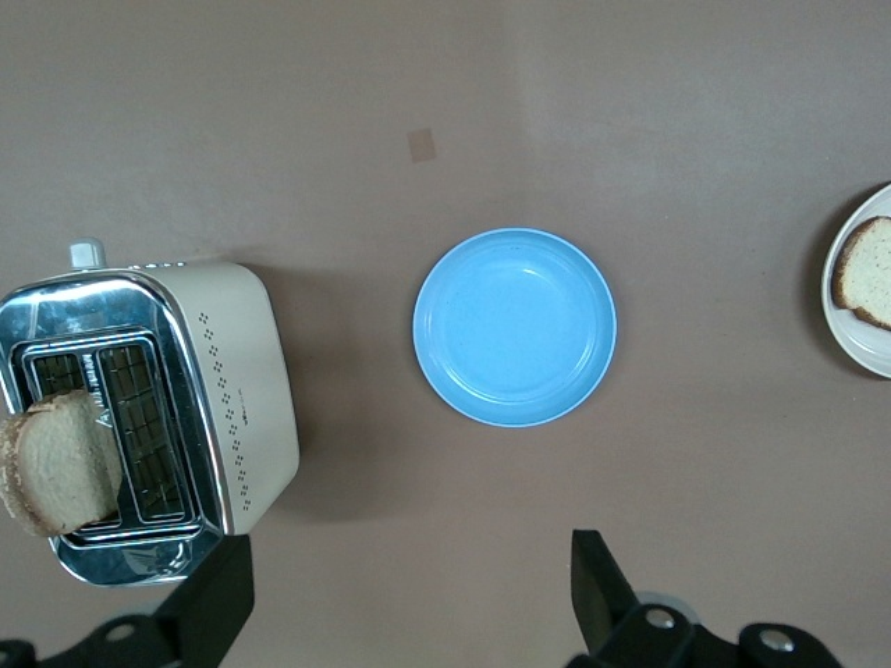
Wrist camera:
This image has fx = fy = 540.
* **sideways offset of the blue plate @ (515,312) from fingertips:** 8 cm right.
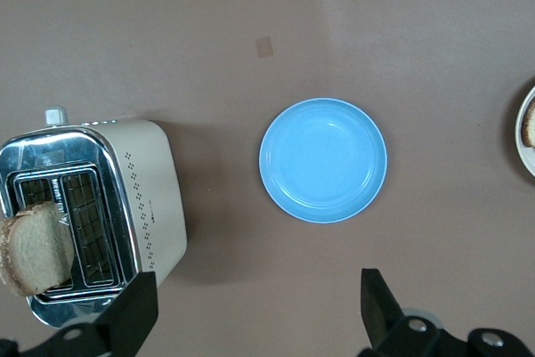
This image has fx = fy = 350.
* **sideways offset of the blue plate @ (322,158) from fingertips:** 7 cm right.
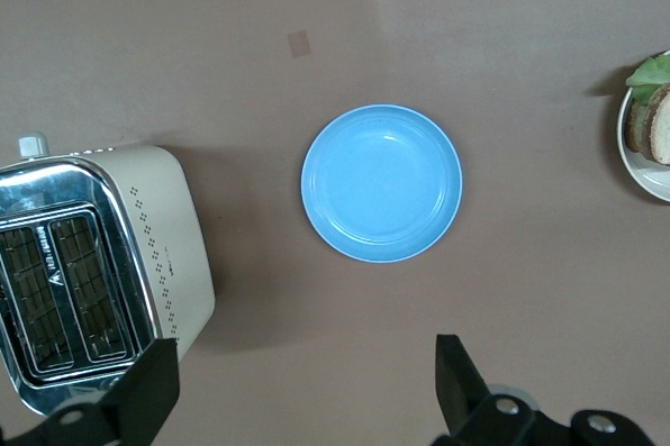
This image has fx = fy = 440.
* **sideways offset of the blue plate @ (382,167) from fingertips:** 7 cm right.
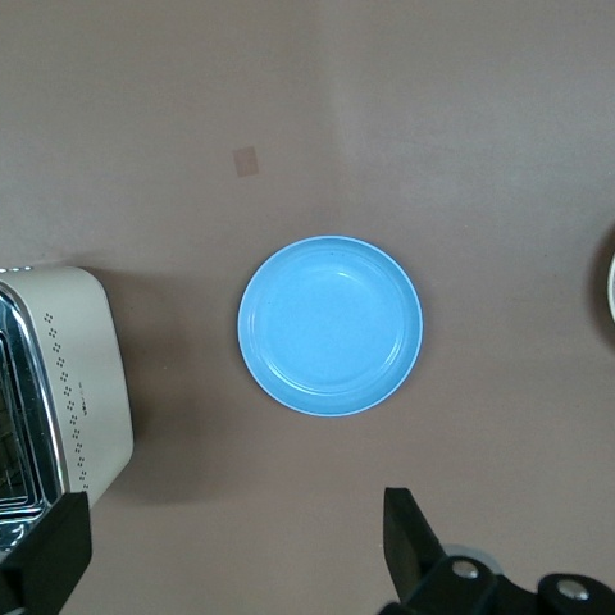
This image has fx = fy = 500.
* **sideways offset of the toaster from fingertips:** 19 cm left.
